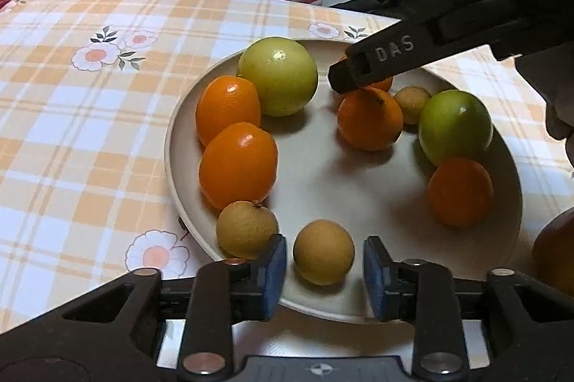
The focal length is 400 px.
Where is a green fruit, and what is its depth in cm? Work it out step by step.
Position in the image: (278, 65)
Edge pixels: (258, 40), (302, 108)
Apparent size = sqrt((302 - 258)^2 + (108 - 40)^2) = 81 px
Physical size ≈ 4.7 cm
Distance = focal length * physical size / apparent size = 400 * 4.7 / 81 = 23.2 cm
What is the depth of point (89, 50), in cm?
27.0
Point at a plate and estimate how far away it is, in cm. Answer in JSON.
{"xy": [368, 192], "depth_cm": 22.0}
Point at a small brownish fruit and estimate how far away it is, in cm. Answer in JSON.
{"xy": [323, 250], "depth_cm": 15.4}
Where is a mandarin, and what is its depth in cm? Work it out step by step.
Position in the image: (239, 162)
Edge pixels: (198, 172), (277, 156)
Apparent size = sqrt((277 - 198)^2 + (172 - 156)^2) = 81 px
Physical size ≈ 3.8 cm
Distance = focal length * physical size / apparent size = 400 * 3.8 / 81 = 18.8 cm
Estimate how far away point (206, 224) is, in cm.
17.8
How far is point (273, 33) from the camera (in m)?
0.325
